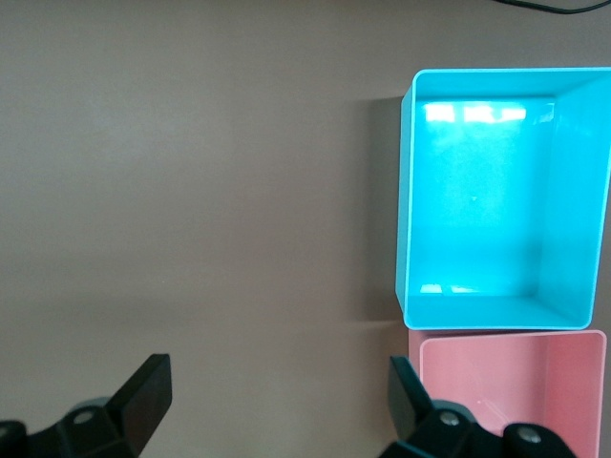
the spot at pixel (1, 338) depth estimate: 59cm
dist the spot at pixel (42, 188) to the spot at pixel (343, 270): 47cm
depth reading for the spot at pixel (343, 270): 56cm
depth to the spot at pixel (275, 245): 56cm
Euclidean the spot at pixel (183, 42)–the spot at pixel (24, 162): 30cm
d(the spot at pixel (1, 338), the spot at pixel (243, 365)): 39cm
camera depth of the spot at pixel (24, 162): 54cm
